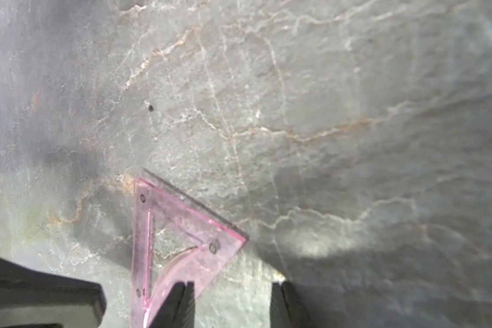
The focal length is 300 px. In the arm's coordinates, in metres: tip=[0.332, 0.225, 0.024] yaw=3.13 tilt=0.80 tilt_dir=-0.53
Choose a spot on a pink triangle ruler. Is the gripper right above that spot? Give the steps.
Pink triangle ruler: pixel (213, 240)
Where the gripper would land: (259, 280)
Offset right in the image ≈ -0.023 m
Offset up in the image ≈ 0.007 m
Image right, in the arm's axes = (cos(yaw), sin(yaw)) = (cos(3.13), sin(3.13)) = (-1.000, 0.012)
Image up, in the arm's axes = (-sin(yaw), cos(yaw)) = (-0.012, -1.000)
Move = offset right * image right + offset up * image up = -0.023 * (-1.000, 0.012) + 0.007 * (-0.012, -1.000) = (0.023, -0.007) m
New position = tip + move = (0.332, 0.225) + (0.023, -0.007) = (0.355, 0.218) m
Length of the move = sqrt(0.023^2 + (-0.007)^2) = 0.024 m
Lined up (within 0.02 m)? 0.024 >= 0.02, so no
